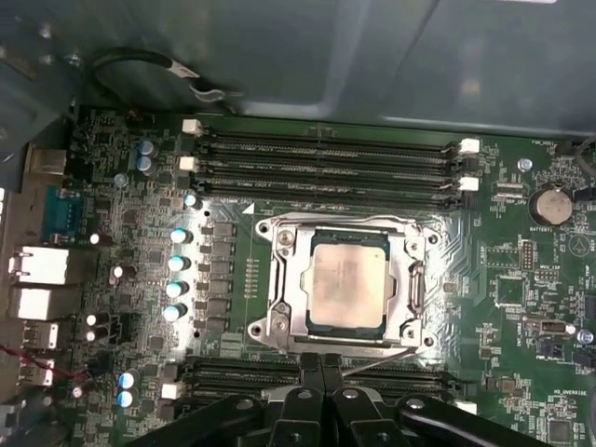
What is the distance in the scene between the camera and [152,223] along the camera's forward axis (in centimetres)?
20.4

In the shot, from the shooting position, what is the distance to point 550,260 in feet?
0.68

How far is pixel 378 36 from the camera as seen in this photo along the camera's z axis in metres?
0.13

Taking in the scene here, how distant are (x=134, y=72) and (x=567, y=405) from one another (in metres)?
0.28

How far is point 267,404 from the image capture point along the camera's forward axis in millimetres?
110

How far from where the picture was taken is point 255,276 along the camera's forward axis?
0.20m

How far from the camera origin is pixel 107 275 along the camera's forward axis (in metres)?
0.20

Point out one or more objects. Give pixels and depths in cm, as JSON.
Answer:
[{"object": "green board", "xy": [521, 297], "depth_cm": 20.4}, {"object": "thin metal lever", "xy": [386, 358], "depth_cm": 19.8}, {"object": "cpu cover", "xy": [349, 284], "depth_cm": 19.5}]

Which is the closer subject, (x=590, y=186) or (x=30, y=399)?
(x=30, y=399)

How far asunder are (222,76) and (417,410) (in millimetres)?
160

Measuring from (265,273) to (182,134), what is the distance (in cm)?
9.1

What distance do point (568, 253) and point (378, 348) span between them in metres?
0.12

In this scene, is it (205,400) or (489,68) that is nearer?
(489,68)

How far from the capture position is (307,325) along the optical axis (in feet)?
0.65

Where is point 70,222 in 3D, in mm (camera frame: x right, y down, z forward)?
(-122, -3, 198)

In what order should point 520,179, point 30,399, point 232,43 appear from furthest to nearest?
point 520,179
point 30,399
point 232,43

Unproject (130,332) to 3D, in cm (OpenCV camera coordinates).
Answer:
(-8.9, 5.7, 19.8)

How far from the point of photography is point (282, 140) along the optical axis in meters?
0.21
